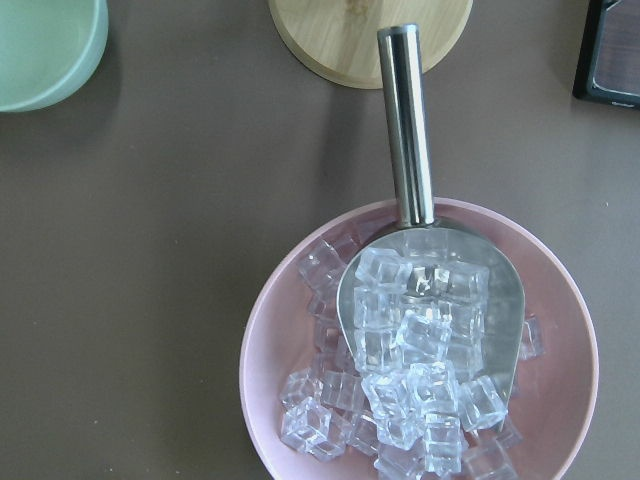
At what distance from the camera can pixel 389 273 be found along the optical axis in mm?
264

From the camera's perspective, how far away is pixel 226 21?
345mm

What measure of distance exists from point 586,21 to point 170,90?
31.7cm

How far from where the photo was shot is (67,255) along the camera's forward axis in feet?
1.15

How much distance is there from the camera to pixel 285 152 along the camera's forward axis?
34.9 centimetres

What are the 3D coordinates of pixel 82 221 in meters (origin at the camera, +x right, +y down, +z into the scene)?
(-0.181, -0.013, 0.350)

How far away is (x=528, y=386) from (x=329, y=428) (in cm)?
13.5

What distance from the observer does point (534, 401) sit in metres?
0.30

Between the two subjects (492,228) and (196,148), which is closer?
(492,228)

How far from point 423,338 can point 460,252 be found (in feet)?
0.17

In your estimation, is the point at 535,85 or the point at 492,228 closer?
the point at 492,228

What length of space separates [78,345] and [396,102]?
299mm

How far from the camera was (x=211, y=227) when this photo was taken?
0.35 m

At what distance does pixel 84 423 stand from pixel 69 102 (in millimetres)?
246

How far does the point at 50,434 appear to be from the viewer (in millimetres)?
357

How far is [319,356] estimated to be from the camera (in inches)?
13.04

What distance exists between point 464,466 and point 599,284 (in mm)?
177

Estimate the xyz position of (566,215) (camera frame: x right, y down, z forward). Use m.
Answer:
(0.187, -0.018, 0.352)

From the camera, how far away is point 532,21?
346 mm

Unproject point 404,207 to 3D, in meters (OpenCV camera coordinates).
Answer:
(0.042, -0.016, 0.234)

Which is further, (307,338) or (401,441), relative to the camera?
(307,338)
